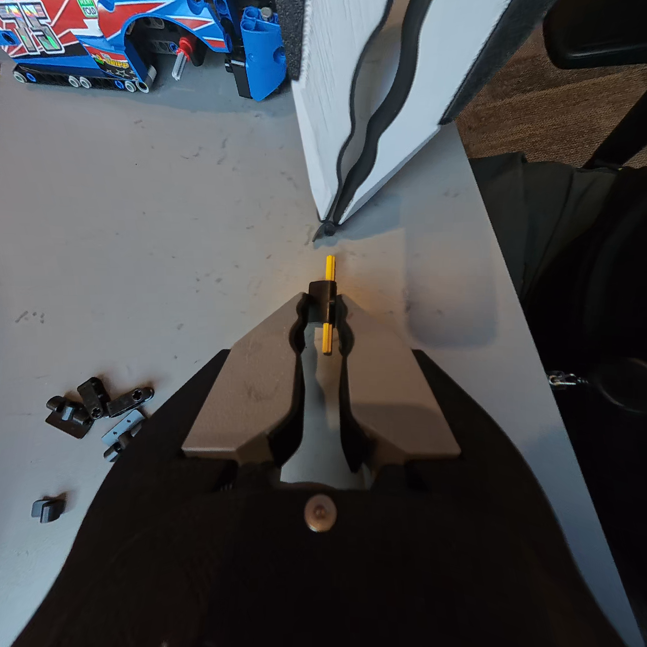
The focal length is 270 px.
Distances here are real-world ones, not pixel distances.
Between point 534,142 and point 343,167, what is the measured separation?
3.718ft

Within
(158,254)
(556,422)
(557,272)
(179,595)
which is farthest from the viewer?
(557,272)

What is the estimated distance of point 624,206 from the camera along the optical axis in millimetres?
229

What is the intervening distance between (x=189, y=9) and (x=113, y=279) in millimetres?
147

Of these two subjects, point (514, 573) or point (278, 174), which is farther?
point (278, 174)

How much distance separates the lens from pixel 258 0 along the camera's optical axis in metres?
0.144

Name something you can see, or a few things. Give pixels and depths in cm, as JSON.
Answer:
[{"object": "grey table", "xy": [175, 210], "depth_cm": 17.0}, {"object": "blue race car model", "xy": [140, 45], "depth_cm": 16.8}, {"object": "black connector", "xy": [321, 302], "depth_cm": 14.7}, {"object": "yellow cross axle", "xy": [330, 267], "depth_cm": 15.1}]

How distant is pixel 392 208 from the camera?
16.3cm

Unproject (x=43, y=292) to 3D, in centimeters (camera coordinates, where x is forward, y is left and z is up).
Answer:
(16.4, 16.9, 1.9)

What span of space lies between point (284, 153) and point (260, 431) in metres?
0.171

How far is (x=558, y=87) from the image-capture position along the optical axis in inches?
36.95

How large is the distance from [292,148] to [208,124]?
0.059 metres

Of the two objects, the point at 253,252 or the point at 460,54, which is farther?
the point at 253,252

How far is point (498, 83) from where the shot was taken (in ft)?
3.137

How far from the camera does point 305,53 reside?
9.0cm

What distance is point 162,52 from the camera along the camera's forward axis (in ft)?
0.600

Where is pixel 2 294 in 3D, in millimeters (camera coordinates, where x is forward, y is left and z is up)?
(165, 195, 18)

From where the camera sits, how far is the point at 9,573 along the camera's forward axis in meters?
0.138
